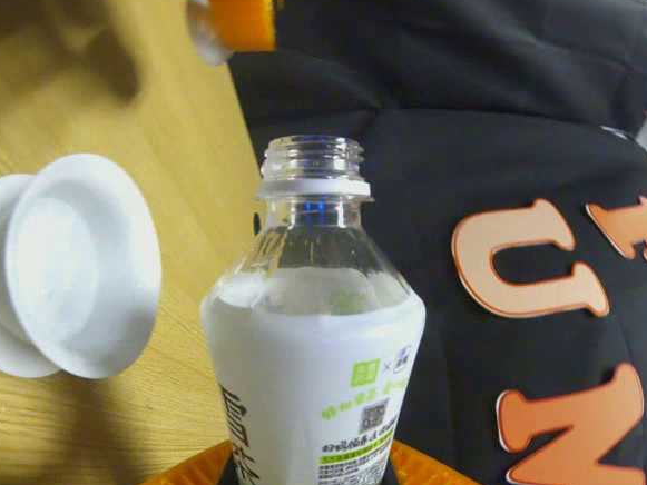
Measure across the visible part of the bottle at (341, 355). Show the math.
Physical span ~ 5.1 cm
Endpoints: (218, 382), (421, 338)
Span in the image = sqrt((421 - 218)**2 + (382 - 338)**2) = 208 px
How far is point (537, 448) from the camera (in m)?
0.422
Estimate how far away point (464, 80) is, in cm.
70.2
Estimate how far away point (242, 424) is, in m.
0.087
